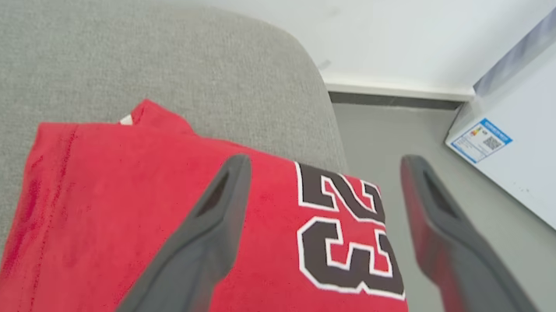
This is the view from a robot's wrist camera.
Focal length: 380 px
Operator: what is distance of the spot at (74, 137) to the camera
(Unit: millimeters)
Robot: 212 millimeters
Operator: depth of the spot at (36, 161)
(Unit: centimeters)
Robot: 19.9 centimeters
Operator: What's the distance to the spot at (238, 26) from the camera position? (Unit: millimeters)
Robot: 374 millimeters
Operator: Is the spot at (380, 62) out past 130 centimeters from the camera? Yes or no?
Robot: no
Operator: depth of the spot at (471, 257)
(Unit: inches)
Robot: 2.8 inches
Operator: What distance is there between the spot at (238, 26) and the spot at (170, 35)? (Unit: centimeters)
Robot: 7.1 centimeters
